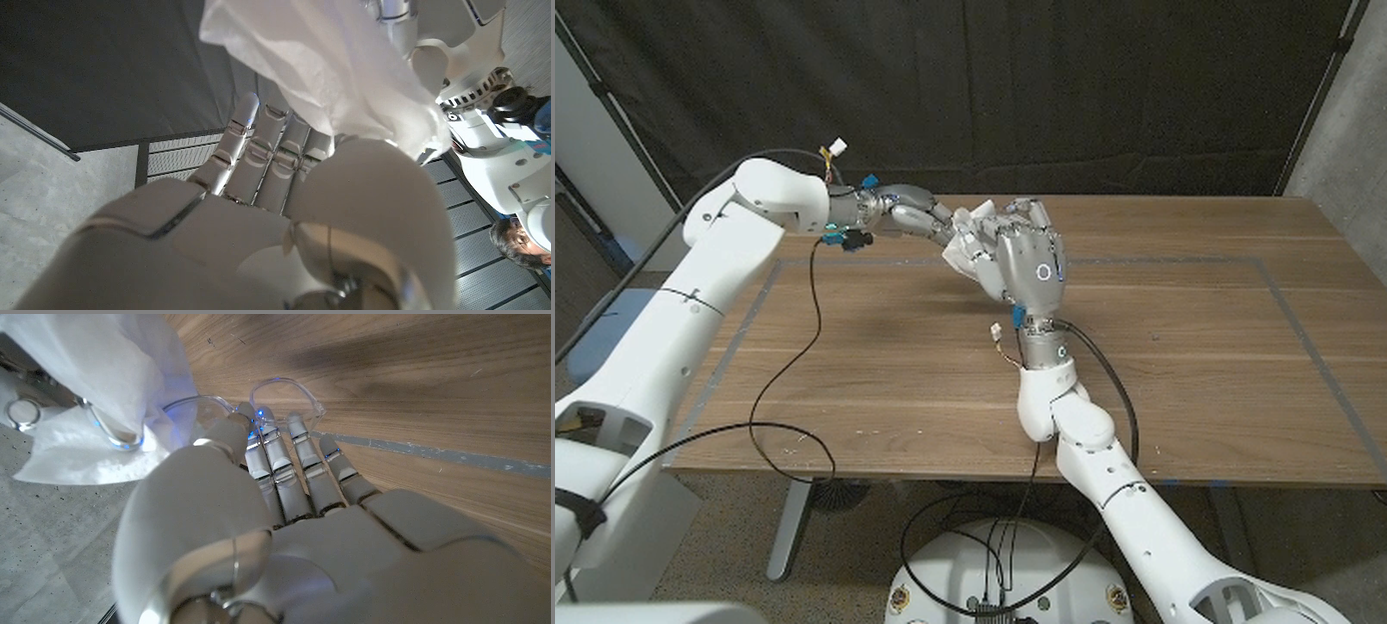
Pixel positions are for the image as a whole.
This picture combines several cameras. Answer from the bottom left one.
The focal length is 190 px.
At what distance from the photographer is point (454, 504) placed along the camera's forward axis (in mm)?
293

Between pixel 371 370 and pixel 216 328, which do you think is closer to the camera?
pixel 371 370

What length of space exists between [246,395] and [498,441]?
0.442 m

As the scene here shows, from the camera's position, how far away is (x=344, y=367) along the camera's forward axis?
265mm

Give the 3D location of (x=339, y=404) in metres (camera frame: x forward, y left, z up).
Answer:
(0.312, -0.111, 0.104)

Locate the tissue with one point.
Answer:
[104, 393]

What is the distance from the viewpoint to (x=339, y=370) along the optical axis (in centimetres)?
27.3

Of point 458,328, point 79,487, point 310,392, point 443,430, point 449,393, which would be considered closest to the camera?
point 458,328

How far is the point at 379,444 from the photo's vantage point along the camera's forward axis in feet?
1.020

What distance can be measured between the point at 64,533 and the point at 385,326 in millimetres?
1094

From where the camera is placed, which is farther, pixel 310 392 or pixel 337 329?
pixel 310 392

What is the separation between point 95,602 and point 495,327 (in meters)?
1.321

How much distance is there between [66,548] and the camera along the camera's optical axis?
0.734 metres

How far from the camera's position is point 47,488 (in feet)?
2.178

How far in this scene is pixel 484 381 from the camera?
7.16 inches

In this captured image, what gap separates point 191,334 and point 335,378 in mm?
383

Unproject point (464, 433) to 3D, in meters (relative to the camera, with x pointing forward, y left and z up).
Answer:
(0.222, -0.224, 0.043)

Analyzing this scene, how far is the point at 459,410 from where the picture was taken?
0.210 meters
